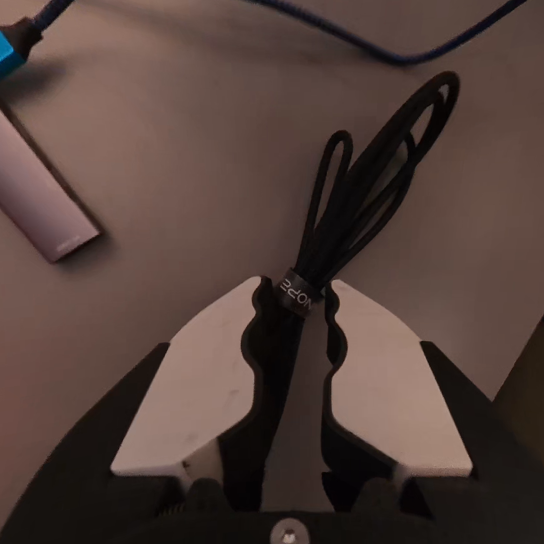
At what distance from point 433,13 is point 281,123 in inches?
3.46

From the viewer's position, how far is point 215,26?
0.142m

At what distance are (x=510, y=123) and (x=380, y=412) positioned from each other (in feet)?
0.584

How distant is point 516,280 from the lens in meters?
0.181

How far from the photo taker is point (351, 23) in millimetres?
152

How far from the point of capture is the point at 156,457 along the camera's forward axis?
0.209 feet

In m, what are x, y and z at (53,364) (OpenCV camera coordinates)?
(-0.086, 0.038, 0.139)

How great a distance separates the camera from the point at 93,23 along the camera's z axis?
13.5 cm

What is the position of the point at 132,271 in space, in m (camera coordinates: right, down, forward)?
(-0.055, 0.001, 0.142)

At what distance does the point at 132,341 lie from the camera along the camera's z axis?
14.4 centimetres

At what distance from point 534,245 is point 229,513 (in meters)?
0.211

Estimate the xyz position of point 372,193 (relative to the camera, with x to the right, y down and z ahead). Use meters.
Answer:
(0.048, -0.035, 0.156)

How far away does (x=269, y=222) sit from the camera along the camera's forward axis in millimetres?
152

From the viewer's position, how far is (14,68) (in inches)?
4.91

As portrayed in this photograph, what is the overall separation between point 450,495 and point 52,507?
0.069m

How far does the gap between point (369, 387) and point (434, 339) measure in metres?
0.119

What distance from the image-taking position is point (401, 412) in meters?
0.068
